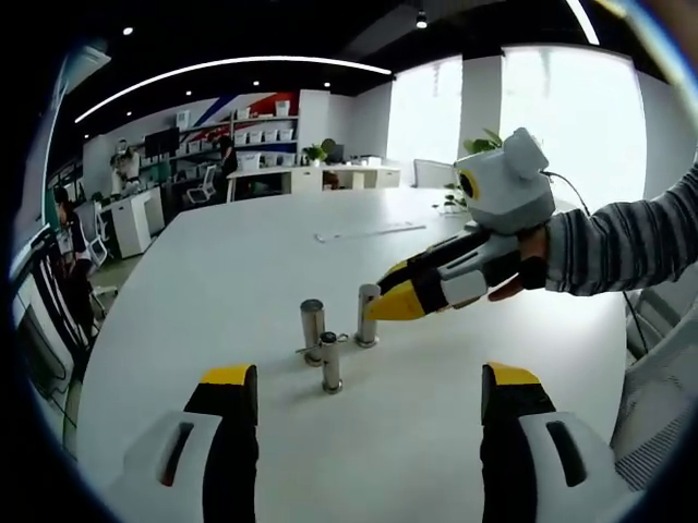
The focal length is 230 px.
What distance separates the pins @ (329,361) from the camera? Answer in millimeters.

156

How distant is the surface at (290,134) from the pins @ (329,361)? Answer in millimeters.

5366

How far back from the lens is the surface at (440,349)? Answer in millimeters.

226

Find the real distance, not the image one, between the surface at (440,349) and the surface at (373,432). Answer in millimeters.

117

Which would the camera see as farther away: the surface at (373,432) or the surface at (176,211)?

surface at (176,211)

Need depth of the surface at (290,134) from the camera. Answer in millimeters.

4315

